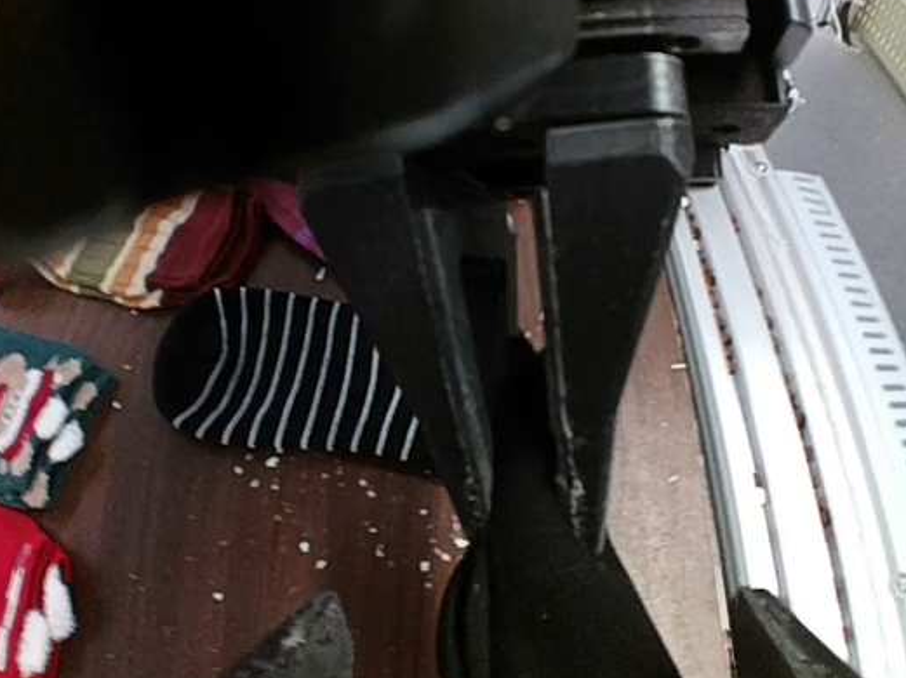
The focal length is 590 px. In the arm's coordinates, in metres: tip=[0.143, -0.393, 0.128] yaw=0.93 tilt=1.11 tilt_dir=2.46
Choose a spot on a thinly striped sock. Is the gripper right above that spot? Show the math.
Thinly striped sock: at (261, 367)
Where the gripper would land: (539, 621)
Offset right in the image: about -0.116 m
Offset up in the image: about 0.118 m
Image right, in the arm's axes = (cos(yaw), sin(yaw)) = (cos(0.93), sin(0.93)) = (0.598, 0.802)
Image up, in the arm's axes = (-sin(yaw), cos(yaw)) = (-0.802, 0.598)
Move = offset right * image right + offset up * image up = -0.116 * (0.598, 0.802) + 0.118 * (-0.802, 0.598) = (-0.164, -0.022) m
Goal = tip + move = (0.143, -0.393) + (-0.164, -0.022) = (-0.021, -0.415) m
Length of the move = sqrt((-0.164)^2 + (-0.022)^2) = 0.165 m
Lined up (within 0.02 m)? 0.165 >= 0.02, so no
